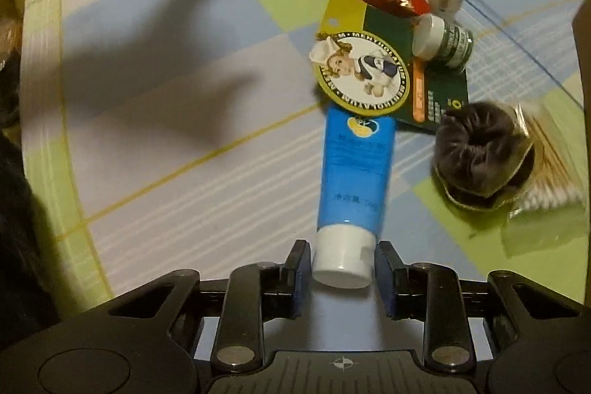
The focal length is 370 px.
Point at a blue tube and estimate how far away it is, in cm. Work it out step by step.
Location: (358, 144)
Endpoints: (321, 194), (385, 201)
Apparent size = √((385 - 321)² + (201 - 194)²) = 64 px
True size ≈ 3.0 cm
Depth = focal length · true size / apparent size = 370 · 3.0 / 64 = 17.3 cm
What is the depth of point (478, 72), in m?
0.252
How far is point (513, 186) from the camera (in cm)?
17.3
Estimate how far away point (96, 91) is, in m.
0.210
